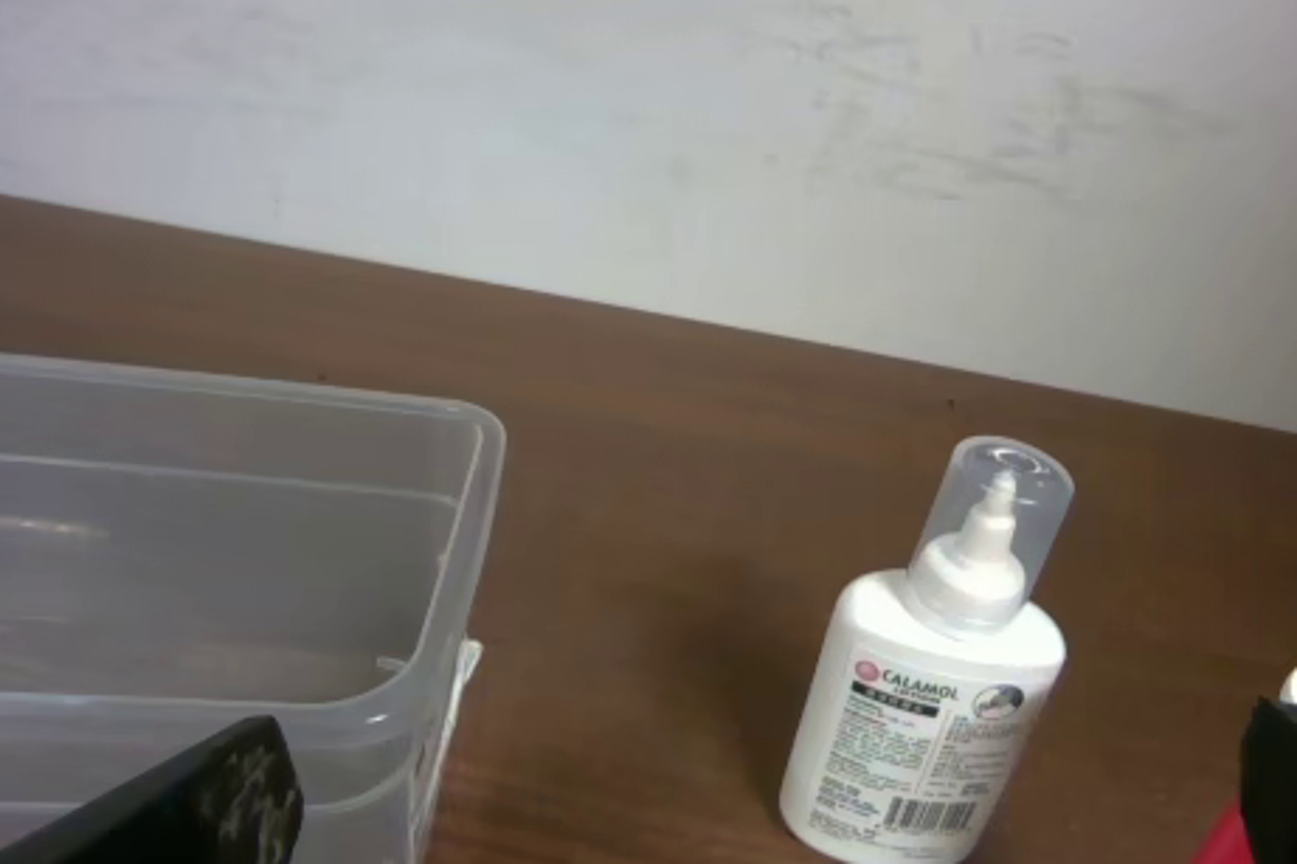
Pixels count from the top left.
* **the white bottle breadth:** 6.2 cm
